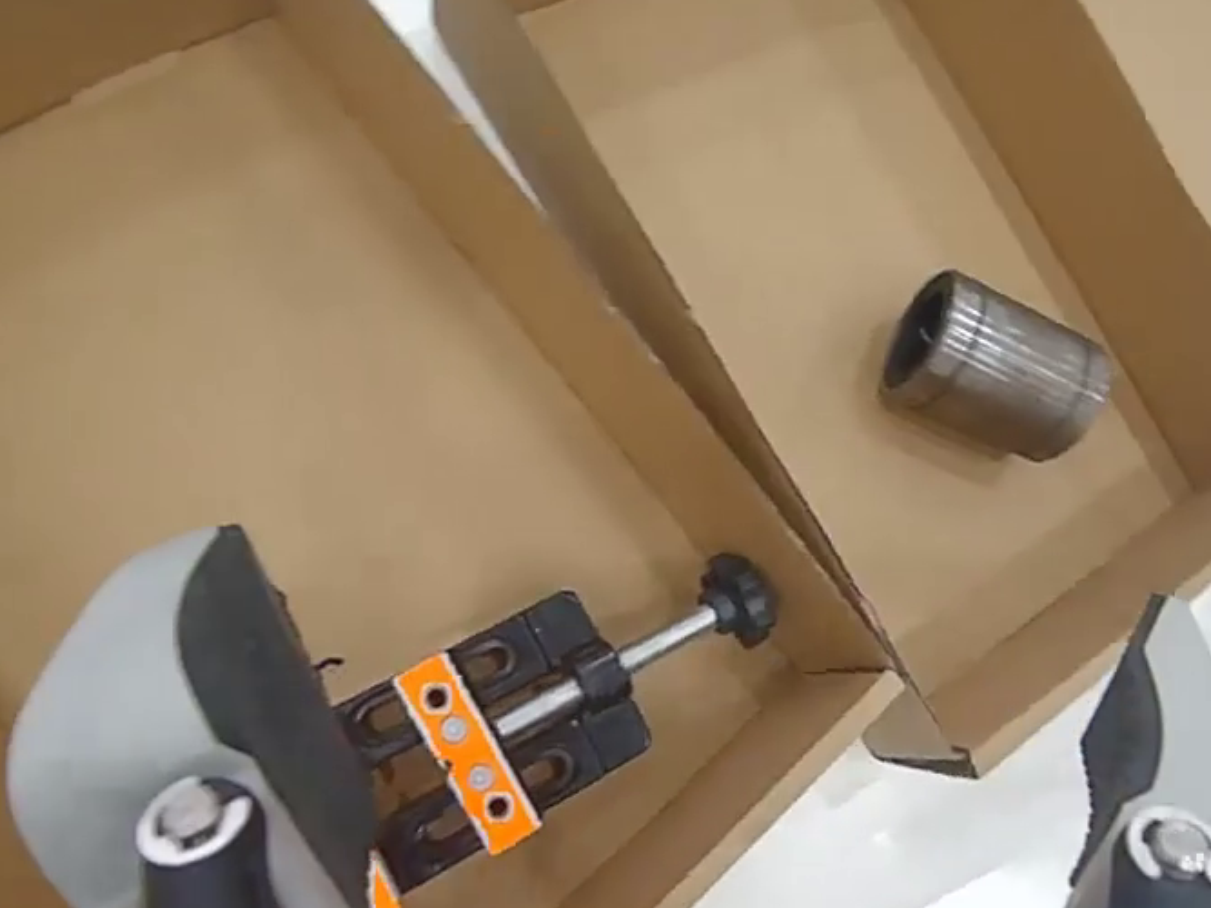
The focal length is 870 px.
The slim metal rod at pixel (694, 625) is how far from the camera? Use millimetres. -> approximately 284 mm
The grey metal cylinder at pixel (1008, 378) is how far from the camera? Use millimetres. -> approximately 313 mm
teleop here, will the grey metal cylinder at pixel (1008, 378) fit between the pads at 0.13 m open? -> yes
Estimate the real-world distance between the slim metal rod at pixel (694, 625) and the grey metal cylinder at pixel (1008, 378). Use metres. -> approximately 0.145 m
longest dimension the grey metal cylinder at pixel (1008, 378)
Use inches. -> approximately 3.2 in
